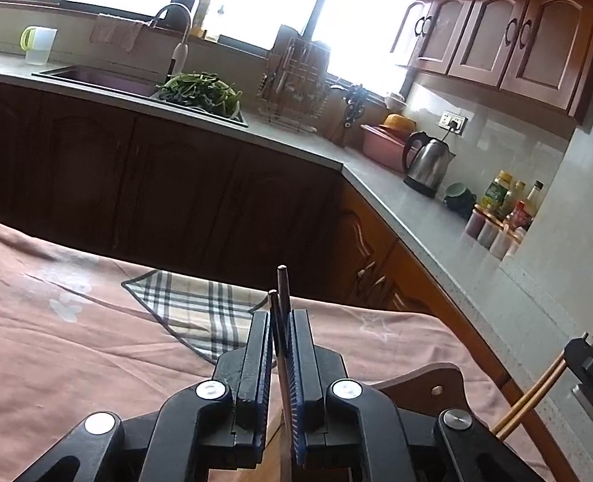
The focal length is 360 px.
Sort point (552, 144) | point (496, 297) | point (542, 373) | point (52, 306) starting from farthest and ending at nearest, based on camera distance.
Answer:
point (552, 144) → point (496, 297) → point (542, 373) → point (52, 306)

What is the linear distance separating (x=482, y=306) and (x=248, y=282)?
97.0cm

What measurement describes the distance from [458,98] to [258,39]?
1.032m

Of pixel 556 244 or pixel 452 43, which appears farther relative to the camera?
pixel 452 43

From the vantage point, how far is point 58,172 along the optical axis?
102.4 cm

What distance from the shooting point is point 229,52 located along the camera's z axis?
144.7 centimetres

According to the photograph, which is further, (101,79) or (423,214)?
(101,79)

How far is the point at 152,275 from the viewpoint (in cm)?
41.9

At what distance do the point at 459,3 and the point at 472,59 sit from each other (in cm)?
32.7

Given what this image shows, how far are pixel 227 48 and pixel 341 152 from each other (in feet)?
2.307

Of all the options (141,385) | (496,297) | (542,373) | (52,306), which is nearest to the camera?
(141,385)

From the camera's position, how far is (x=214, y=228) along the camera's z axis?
126.7 cm

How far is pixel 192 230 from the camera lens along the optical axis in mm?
1255

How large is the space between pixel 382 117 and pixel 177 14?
44.15 inches

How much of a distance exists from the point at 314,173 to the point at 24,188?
1058 millimetres

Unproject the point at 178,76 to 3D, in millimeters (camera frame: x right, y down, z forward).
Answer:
(-458, -644, 1257)

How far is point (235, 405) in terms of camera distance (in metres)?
0.075

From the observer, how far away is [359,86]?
1.497m

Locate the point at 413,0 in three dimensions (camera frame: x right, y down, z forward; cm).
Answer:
(60.2, -118.2, 144.1)

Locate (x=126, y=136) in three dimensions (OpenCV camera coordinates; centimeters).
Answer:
(-54.2, -33.2, 102.9)

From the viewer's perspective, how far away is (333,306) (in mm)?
519

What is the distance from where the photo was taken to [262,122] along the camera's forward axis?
4.504ft

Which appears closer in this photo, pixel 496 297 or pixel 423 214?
pixel 496 297
